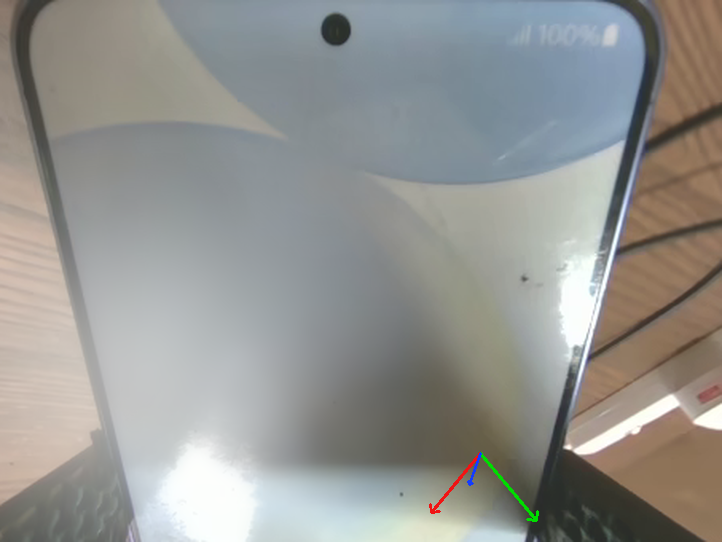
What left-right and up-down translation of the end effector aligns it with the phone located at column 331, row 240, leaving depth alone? Left: 0.0 inches and up: 1.9 inches.
